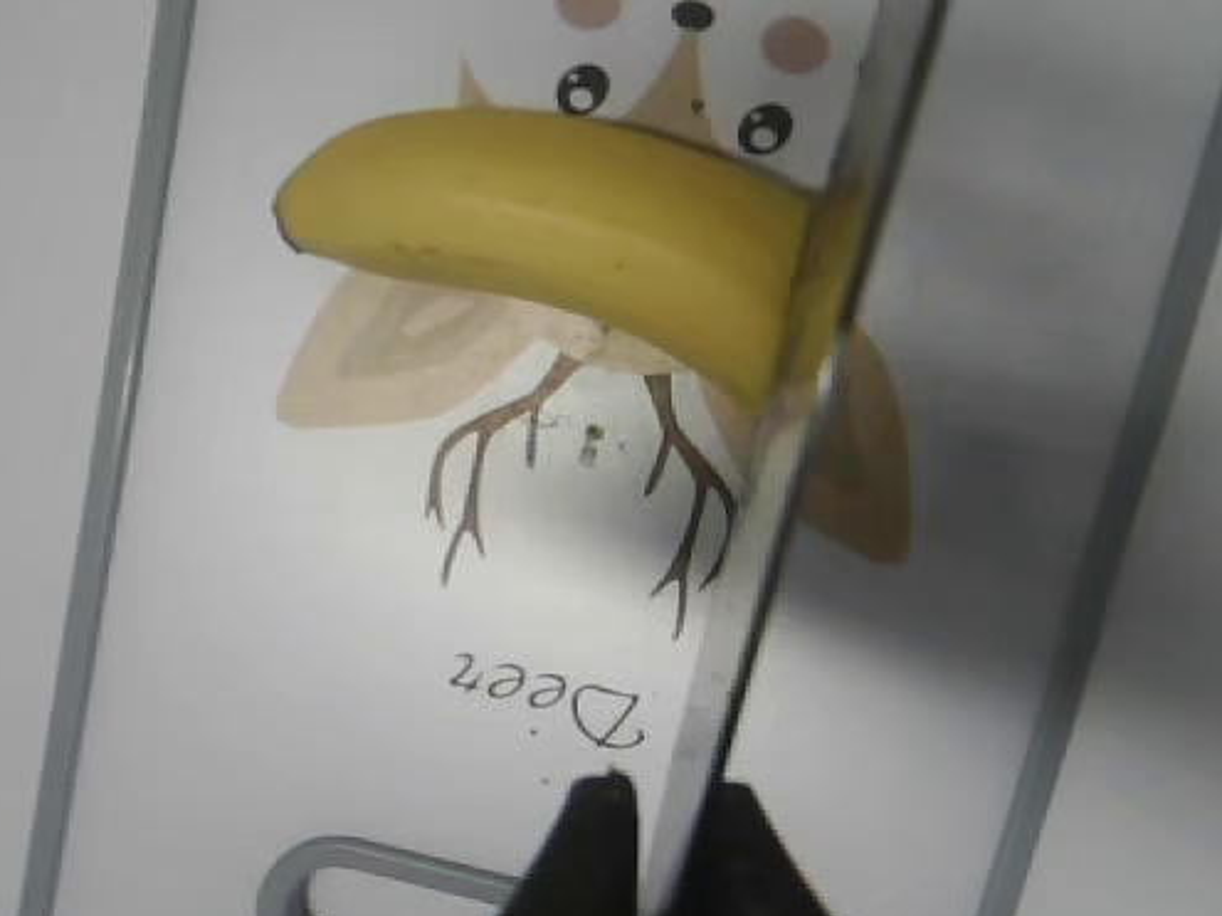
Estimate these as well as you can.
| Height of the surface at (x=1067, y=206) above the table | 0 in |
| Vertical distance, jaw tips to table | 6 in |
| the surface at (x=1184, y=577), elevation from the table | 0 in |
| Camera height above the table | 10 in |
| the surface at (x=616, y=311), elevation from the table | 1 in |
